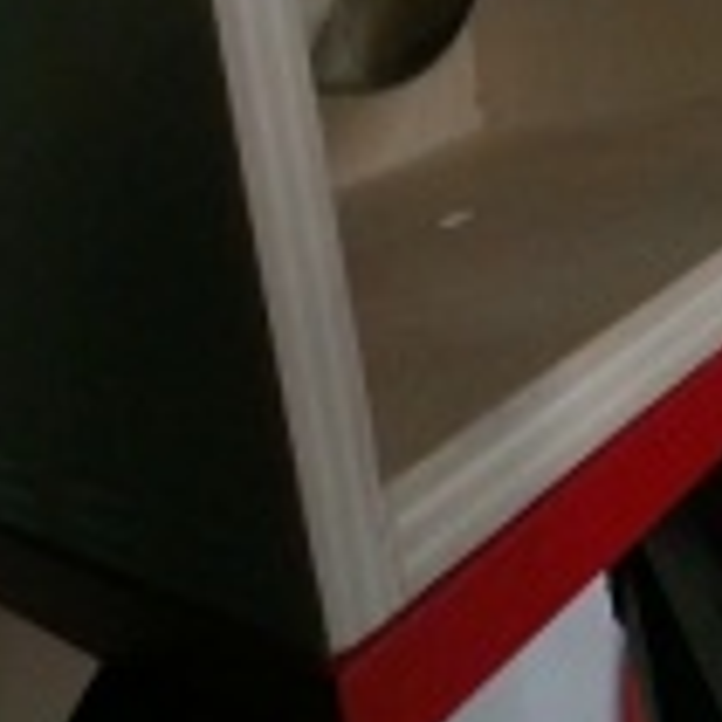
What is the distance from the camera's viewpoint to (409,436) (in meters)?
0.074

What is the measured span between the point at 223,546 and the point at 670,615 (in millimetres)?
55

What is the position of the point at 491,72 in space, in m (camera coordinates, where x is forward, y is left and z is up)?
(0.161, -0.020, 0.033)

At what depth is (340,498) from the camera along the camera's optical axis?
0.064 m

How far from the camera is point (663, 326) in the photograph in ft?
0.276

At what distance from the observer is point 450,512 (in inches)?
2.81

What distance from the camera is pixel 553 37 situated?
0.502 feet

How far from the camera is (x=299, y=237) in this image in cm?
6.1

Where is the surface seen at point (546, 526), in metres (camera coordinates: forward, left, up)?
(0.077, -0.013, -0.009)

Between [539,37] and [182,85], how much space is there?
10.2cm

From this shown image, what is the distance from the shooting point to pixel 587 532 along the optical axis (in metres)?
0.080

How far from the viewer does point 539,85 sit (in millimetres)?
156

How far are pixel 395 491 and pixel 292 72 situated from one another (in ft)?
0.070

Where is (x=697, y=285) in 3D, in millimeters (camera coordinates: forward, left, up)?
(87, -28, 5)

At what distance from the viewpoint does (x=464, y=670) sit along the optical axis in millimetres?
72
